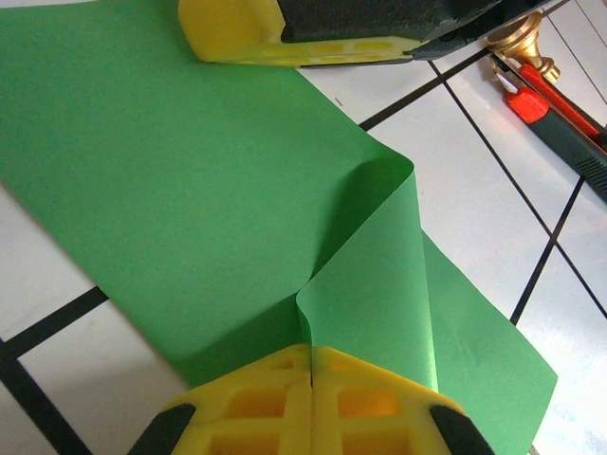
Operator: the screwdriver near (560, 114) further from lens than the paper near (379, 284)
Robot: Yes.
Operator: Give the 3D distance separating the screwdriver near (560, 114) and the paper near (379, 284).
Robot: Somewhere around 180 mm.
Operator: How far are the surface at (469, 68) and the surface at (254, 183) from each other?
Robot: Around 160 mm, point to point.
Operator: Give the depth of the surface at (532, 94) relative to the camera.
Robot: 205 mm, roughly.
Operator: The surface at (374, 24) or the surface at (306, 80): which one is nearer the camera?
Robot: That's the surface at (374, 24).
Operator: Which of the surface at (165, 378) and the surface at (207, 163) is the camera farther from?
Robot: I think the surface at (207, 163).
